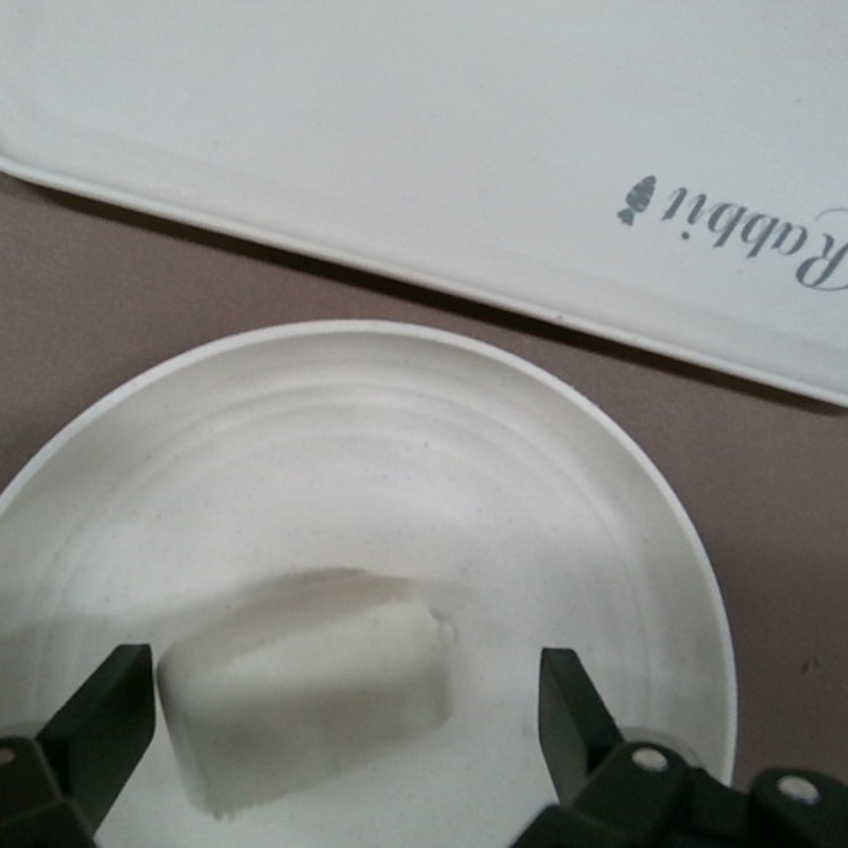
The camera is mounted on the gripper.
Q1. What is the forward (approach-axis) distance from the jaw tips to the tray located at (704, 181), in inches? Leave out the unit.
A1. 1.9

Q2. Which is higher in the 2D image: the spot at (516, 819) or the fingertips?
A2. the fingertips

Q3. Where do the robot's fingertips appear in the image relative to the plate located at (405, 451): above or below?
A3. below

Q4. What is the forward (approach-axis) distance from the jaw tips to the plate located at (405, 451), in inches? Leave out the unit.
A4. 0.9

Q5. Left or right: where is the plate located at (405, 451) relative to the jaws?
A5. right

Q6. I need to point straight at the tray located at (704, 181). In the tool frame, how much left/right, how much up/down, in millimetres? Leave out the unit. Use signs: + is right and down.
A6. 103, -132

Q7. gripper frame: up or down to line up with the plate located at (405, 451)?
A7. up

